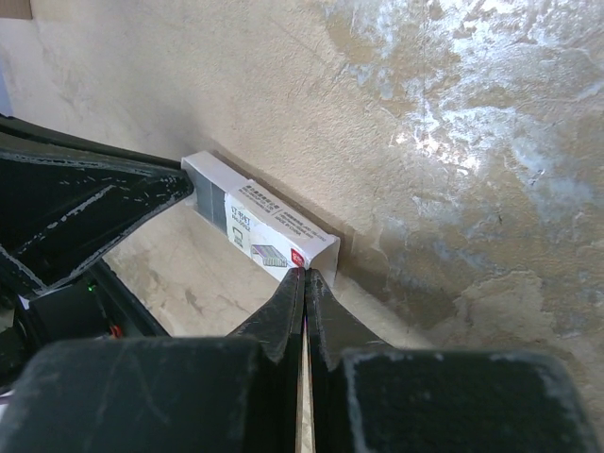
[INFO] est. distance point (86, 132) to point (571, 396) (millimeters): 366
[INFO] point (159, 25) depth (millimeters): 194
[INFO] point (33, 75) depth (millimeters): 361
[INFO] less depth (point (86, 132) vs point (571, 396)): point (571, 396)
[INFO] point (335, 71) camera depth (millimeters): 131
